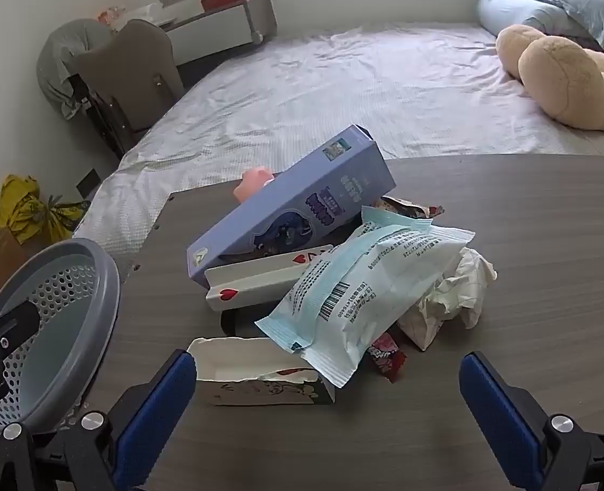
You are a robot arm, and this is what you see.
> Does the camera see the surface at (511, 49) from a shorter distance than the surface at (405, 261)? Return a boolean.
false
> depth from camera for the surface at (393, 142)
[cm] Answer in a sentence.
That's 51.9 cm.
> So how far away from us is the surface at (316, 225) in this picture? [cm] Tell me briefly.
Roughly 22.1 cm.
